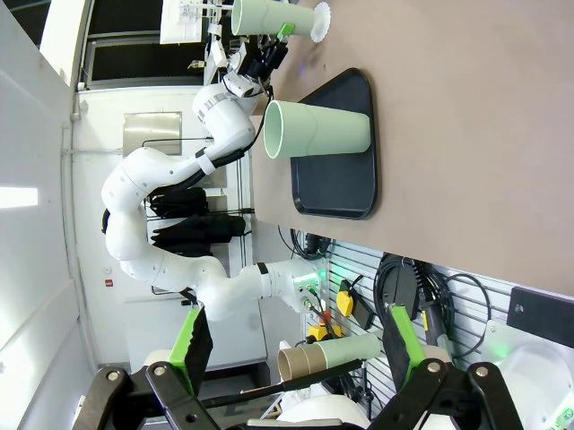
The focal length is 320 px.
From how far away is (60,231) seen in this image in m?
3.156

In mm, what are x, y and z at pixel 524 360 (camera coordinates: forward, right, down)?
(340, 330, 192)

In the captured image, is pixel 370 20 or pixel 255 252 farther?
pixel 255 252

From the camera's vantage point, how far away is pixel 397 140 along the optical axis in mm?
443

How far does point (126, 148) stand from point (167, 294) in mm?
1965

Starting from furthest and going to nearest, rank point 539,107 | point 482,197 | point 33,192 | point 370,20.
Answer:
point 33,192
point 370,20
point 482,197
point 539,107

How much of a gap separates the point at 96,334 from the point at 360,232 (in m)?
4.438

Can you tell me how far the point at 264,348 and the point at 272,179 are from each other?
167.56 inches

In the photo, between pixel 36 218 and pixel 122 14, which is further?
pixel 122 14

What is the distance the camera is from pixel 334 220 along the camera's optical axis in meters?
0.638

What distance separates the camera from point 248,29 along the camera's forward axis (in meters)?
0.546

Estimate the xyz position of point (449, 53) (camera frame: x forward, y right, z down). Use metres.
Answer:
(0.324, 0.196, -0.208)

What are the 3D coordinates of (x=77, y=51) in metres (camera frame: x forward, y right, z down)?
(3.243, -2.840, -2.316)

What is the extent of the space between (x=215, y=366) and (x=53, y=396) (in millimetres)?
2632

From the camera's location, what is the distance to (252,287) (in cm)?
96.8

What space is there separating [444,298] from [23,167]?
10.685ft

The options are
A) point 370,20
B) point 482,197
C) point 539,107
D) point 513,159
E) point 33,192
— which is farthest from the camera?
point 33,192

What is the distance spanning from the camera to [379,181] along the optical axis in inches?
19.44

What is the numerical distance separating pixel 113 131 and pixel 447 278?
13.726 feet

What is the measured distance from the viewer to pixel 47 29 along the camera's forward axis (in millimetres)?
2892

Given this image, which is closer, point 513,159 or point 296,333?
point 513,159

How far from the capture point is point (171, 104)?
3833 millimetres

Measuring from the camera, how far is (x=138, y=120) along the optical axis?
367.7 centimetres
